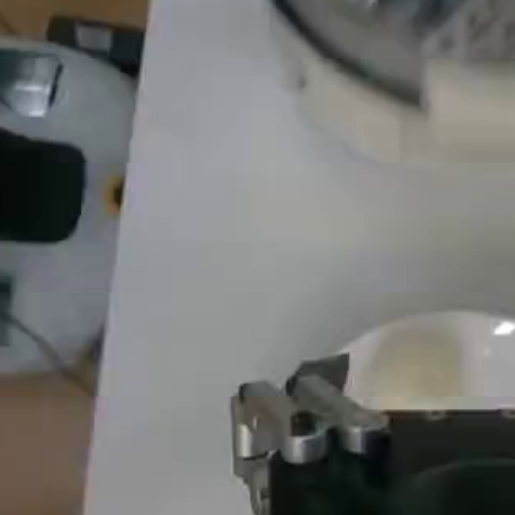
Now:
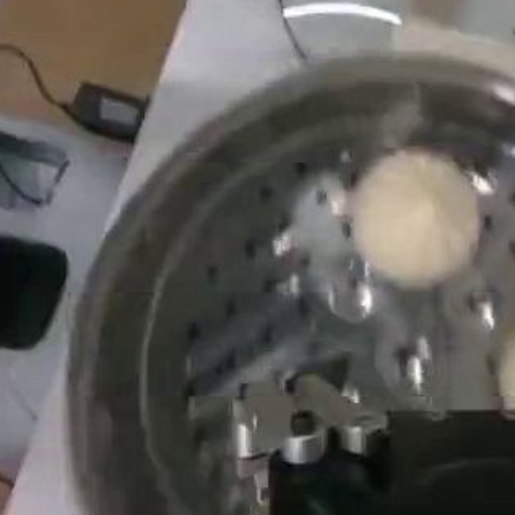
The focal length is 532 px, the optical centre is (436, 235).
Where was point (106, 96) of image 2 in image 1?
[80, 24]
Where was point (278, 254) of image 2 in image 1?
out of view
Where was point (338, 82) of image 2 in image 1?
out of view
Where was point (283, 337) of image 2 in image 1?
out of view
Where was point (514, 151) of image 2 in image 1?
out of view
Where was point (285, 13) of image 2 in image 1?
out of view
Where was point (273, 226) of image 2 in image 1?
out of view
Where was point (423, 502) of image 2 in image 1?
on the gripper
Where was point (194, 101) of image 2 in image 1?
out of view
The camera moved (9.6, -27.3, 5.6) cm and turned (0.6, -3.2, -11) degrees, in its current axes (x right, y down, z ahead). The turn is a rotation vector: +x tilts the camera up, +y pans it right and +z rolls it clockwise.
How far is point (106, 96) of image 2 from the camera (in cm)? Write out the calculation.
In image 1: (80, 24)
Lens distortion: too large to triangulate
Depth ≈ 109.8 cm
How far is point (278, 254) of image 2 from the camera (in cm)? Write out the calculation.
In image 1: out of view, so can't triangulate
Depth ≈ 30.6 cm
